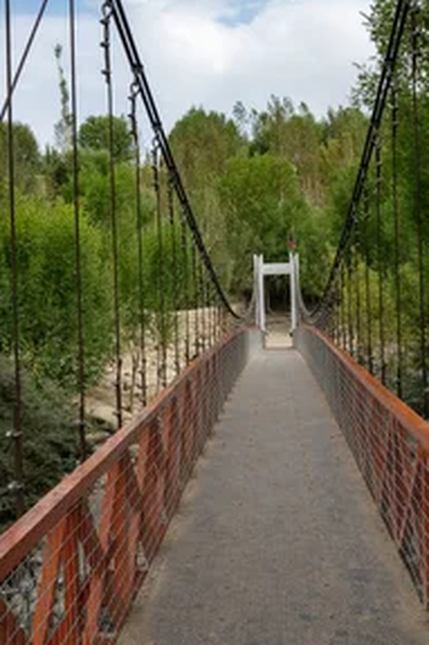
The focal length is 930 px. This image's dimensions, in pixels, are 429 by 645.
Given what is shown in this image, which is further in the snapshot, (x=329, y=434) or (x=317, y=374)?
(x=317, y=374)

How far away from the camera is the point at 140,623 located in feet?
8.92

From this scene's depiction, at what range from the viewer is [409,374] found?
1395 cm

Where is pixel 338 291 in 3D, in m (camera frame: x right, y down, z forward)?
(2.29, -0.59, 17.10)

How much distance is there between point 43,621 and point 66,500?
0.30 metres

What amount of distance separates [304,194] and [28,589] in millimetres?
44226

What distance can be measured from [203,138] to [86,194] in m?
23.1

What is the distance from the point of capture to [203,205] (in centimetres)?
3054

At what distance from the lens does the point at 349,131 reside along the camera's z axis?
41.1 metres

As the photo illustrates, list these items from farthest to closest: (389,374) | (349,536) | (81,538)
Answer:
(389,374) > (349,536) > (81,538)

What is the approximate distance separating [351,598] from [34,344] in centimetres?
1054

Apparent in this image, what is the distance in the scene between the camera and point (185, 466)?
478cm

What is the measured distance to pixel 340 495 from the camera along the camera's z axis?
14.3ft

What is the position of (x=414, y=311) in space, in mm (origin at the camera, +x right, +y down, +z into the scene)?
(2904, -166, 13403)

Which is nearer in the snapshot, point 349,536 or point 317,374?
point 349,536

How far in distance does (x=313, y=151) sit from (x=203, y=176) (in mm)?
9521

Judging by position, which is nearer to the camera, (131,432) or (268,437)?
(131,432)

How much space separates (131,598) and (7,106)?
1.57 meters

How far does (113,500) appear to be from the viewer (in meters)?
2.66

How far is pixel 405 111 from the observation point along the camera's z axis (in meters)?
13.9

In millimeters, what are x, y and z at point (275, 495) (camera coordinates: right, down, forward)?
(291, 823, 4458)

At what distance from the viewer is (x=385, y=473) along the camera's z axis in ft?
12.4

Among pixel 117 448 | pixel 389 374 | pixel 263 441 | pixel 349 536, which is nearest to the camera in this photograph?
pixel 117 448
